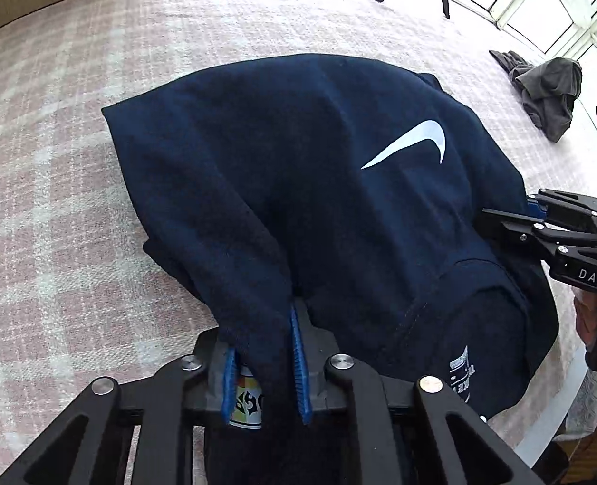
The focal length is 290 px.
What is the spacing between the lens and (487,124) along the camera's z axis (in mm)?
259

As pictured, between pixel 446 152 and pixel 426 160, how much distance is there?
0.077 feet

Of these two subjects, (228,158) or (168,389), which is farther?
(228,158)

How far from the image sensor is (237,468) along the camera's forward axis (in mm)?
92

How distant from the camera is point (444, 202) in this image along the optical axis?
156mm

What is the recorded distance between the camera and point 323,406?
0.067m

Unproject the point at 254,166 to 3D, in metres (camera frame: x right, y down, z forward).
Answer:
(-0.020, -0.035, 0.130)

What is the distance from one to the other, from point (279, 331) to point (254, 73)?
0.397ft

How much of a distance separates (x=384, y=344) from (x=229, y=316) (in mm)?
73

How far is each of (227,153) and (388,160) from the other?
0.269ft

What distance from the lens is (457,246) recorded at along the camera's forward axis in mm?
154

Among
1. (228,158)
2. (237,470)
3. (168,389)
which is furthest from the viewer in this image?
(228,158)

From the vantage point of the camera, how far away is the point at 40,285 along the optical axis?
0.353 ft

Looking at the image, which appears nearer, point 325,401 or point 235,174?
point 325,401

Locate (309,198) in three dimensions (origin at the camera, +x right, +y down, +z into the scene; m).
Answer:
(0.005, -0.020, 0.133)

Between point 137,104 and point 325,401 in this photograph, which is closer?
point 325,401

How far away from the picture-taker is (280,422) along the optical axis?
0.095 m

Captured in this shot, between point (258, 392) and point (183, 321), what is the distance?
56 millimetres

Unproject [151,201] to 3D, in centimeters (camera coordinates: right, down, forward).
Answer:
(-6.0, -1.7, 10.9)

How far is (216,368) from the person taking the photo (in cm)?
8.1

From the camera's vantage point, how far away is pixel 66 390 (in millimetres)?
92

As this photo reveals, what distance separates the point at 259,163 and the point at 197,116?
0.125 ft

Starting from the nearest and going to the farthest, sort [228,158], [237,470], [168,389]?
[168,389] < [237,470] < [228,158]
